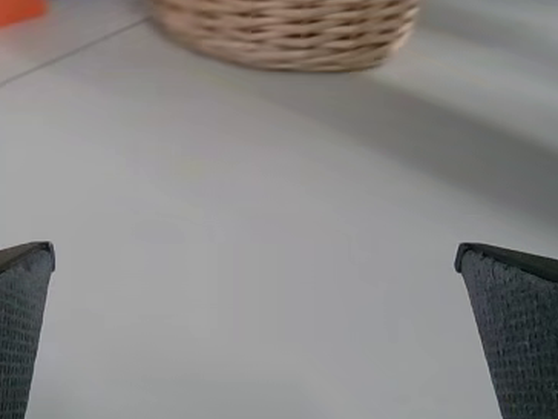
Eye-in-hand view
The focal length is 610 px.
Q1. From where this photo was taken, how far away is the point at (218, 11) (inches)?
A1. 14.8

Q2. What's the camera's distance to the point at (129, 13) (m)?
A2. 0.458

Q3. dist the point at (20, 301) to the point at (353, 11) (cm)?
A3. 33.4

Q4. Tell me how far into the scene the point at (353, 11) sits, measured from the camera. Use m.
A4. 0.379

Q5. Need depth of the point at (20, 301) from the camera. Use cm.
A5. 8.4

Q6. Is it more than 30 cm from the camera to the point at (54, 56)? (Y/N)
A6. Y

